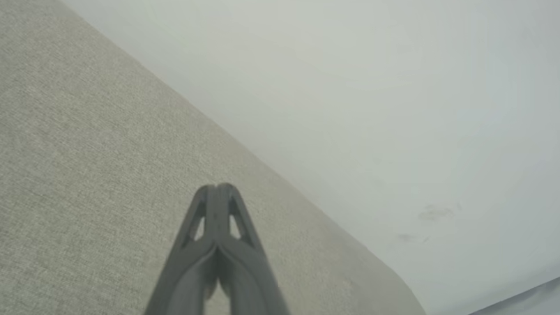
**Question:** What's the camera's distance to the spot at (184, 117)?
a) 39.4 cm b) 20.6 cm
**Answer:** a

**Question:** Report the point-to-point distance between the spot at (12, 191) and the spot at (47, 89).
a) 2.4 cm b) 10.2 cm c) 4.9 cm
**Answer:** b

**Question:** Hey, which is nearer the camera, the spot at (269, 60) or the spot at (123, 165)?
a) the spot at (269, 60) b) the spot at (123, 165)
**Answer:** b

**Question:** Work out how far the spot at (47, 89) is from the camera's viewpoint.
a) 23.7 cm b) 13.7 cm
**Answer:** a

